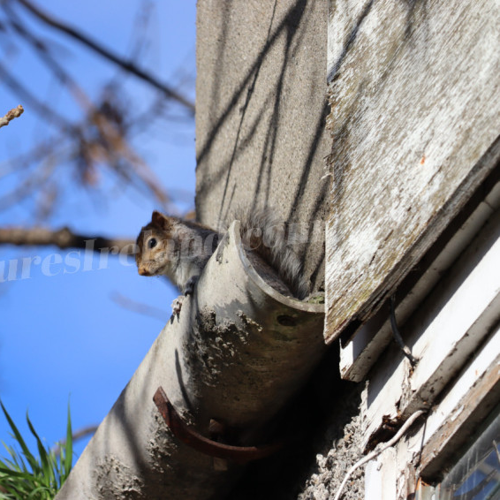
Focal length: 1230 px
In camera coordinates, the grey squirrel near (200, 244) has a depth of 45.5 in.
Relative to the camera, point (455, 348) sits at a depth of 26.8 in.
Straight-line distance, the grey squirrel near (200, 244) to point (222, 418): 14.2 in.
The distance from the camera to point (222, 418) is 32.1 in.
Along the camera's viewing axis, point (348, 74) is 31.0 in out.
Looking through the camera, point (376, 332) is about 28.5 in away.
